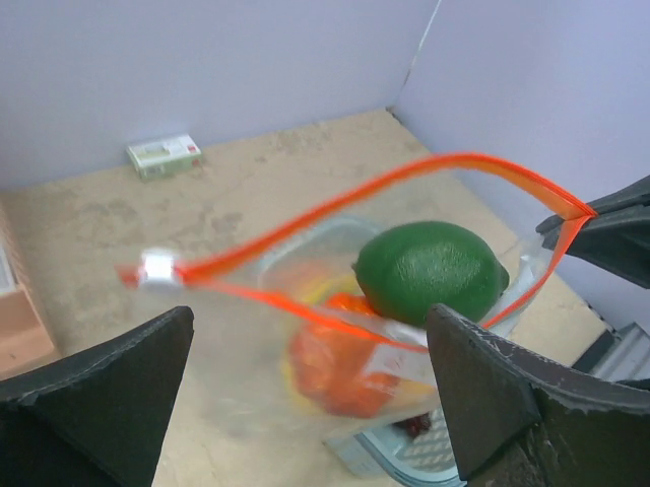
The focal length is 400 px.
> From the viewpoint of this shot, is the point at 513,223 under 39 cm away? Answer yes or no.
no
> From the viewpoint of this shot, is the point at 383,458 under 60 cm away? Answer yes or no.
yes
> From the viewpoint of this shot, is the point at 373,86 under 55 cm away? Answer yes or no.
no
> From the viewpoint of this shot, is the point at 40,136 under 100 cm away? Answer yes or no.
yes
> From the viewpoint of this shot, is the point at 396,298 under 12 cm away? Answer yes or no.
no
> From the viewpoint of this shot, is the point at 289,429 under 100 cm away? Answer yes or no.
yes
